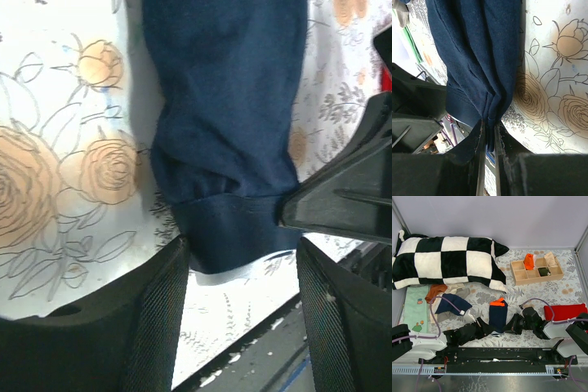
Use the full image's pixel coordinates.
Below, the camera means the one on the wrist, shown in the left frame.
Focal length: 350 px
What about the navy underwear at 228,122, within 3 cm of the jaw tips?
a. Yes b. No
b

